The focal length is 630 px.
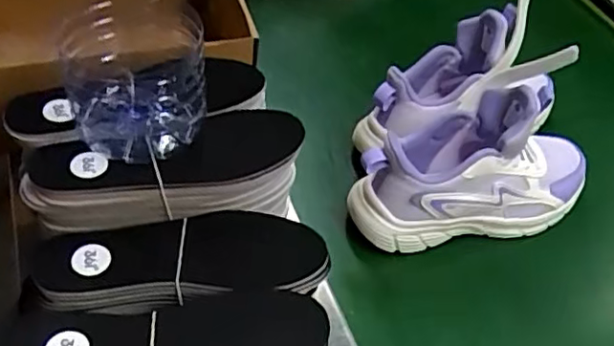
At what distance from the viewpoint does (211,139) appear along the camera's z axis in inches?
20.01

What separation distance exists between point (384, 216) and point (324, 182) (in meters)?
0.104

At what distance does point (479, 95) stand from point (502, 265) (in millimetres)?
189

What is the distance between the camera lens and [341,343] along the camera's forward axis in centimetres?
48.7

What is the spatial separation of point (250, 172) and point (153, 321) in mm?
130

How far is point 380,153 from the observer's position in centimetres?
53.4

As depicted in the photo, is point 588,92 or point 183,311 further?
point 588,92

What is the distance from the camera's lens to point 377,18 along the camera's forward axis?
0.891 metres

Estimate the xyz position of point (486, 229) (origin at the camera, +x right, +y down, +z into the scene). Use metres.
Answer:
(0.169, 0.054, 0.593)

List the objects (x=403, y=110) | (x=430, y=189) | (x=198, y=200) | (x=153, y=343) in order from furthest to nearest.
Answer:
(x=403, y=110) > (x=430, y=189) > (x=198, y=200) > (x=153, y=343)

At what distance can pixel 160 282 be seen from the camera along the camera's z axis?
0.453m

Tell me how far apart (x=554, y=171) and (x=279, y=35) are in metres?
0.386

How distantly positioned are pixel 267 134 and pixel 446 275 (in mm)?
234

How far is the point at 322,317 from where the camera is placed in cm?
44.8

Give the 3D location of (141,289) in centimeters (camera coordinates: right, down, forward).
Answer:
(-11.8, 8.3, 44.9)

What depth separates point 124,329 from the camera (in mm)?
426

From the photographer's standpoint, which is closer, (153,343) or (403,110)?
(153,343)

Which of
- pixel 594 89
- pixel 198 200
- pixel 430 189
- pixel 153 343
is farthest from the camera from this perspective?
pixel 594 89

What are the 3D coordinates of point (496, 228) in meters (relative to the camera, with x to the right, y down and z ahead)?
(0.179, 0.053, 0.595)

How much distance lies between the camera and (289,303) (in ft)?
1.490

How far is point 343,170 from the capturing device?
0.646 metres

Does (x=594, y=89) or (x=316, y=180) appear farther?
(x=594, y=89)

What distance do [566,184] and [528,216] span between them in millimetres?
52
